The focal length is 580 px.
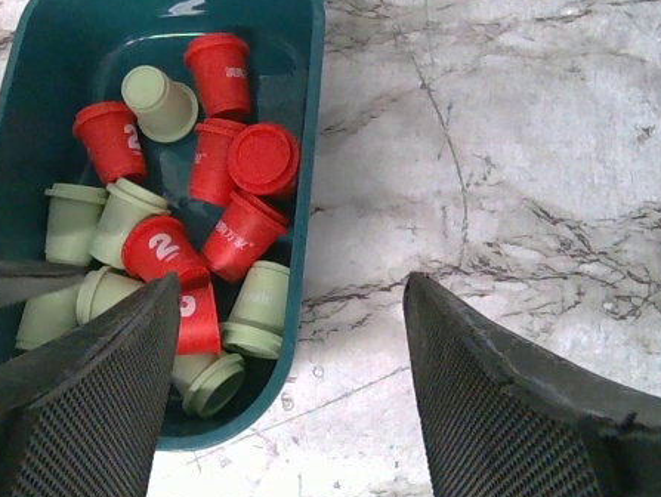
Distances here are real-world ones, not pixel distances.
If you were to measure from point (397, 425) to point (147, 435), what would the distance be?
0.195 meters

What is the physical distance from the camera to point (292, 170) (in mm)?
281

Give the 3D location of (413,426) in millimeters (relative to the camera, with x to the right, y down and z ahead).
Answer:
(40, 87, 290)

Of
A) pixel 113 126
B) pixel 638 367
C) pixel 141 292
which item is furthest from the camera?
pixel 113 126

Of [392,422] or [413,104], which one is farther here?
[413,104]

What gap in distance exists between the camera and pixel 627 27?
0.322 meters

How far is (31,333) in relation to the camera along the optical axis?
0.932 feet

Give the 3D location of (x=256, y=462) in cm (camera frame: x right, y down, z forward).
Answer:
(-3.7, 10.7, 29.4)

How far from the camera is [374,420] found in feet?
0.960

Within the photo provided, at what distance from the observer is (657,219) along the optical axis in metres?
0.298

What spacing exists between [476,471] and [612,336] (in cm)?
22.8

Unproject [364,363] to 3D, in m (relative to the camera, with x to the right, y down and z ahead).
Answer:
(0.017, 0.058, 0.299)

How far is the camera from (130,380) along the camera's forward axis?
0.104m

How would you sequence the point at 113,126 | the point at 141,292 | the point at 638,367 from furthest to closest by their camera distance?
the point at 113,126 > the point at 638,367 > the point at 141,292

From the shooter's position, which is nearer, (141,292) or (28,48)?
(141,292)

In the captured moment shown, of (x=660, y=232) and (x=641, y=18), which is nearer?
(x=660, y=232)

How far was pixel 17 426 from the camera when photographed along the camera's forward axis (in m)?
0.063

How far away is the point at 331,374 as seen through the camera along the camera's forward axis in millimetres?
300

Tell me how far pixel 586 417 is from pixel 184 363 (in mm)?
234

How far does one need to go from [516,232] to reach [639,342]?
0.251 feet

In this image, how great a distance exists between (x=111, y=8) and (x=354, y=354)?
0.789 ft

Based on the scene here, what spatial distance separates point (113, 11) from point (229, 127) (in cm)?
11.2

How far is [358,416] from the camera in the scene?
294 millimetres
